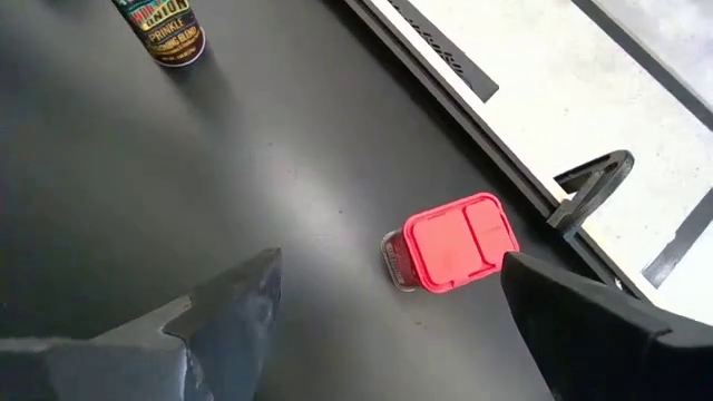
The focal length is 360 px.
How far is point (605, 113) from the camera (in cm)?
126.9
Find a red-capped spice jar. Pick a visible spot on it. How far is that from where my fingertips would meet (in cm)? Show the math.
Where the fingertips would meet: at (396, 264), depth ≈ 10.9 cm
Red-capped spice jar: at (446, 246), depth ≈ 21.1 cm
Ahead = object depth − fingertip depth = 21.1 − 10.9 = 10.2 cm
Right of the fingertips ≈ 3.9 cm
Down from the fingertips ≈ 0.7 cm
Distance = √(ahead² + right² + down²) = √(10.2² + 3.9² + 0.7²) = 10.9 cm
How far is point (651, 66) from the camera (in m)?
1.341
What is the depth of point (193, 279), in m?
0.269
